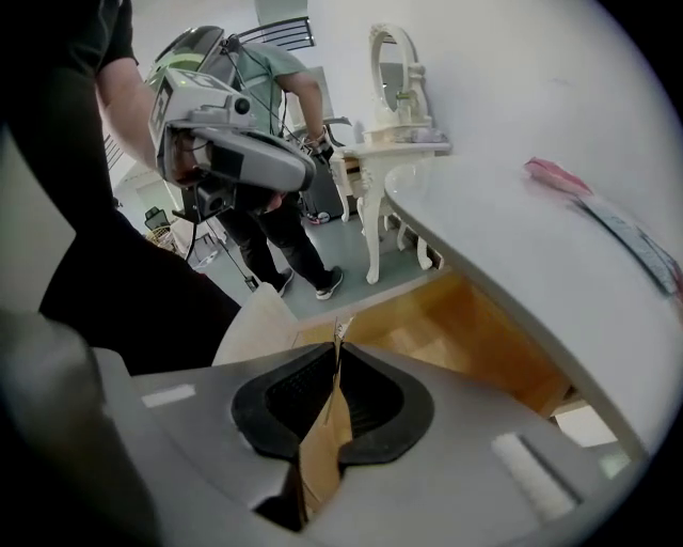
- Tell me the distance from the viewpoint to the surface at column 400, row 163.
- 608 mm
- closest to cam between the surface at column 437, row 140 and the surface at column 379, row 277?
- The surface at column 437, row 140
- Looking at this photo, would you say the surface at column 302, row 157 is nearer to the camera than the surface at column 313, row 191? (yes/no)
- Yes
